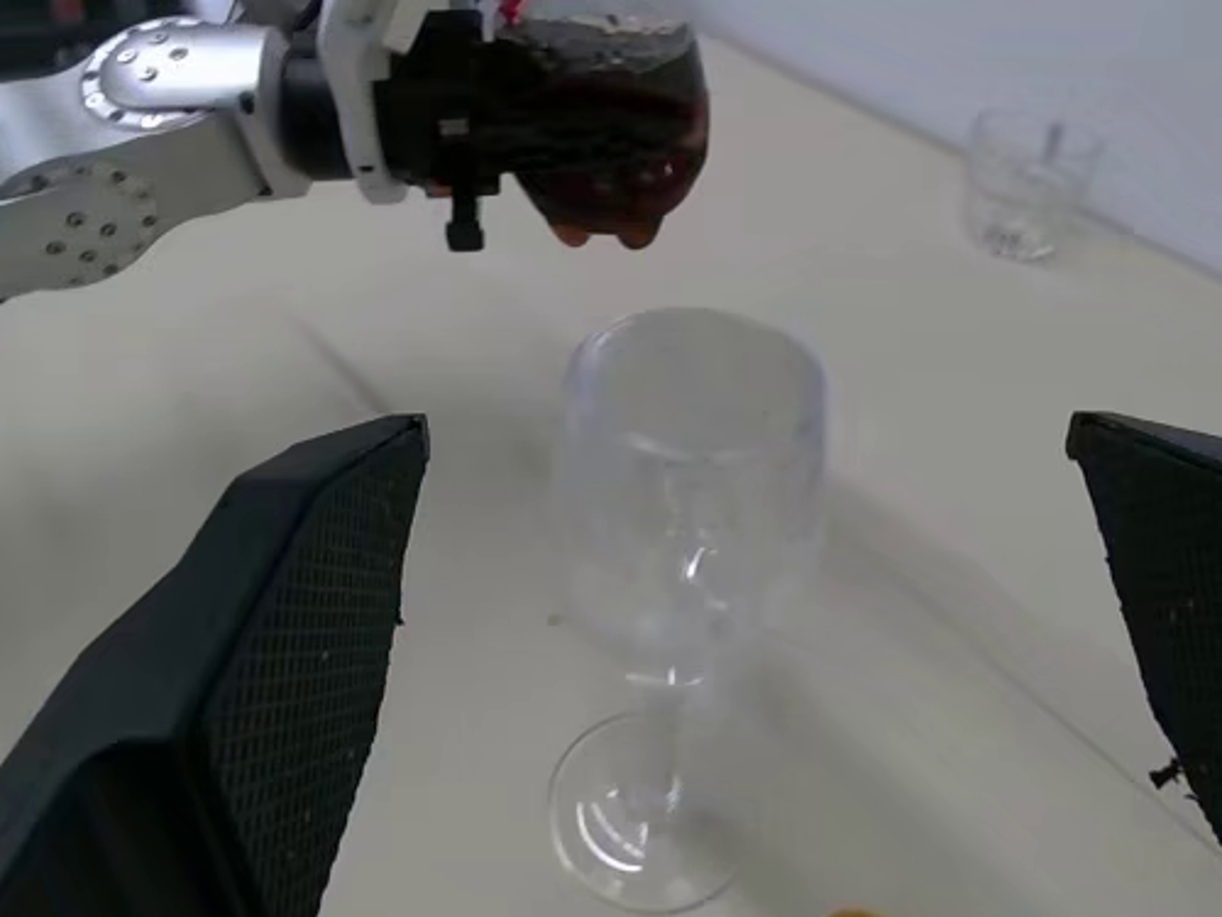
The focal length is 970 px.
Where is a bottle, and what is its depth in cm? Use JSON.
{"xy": [597, 11], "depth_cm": 30.2}
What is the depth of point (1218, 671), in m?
0.08
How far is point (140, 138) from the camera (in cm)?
30.7
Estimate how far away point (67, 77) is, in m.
0.32
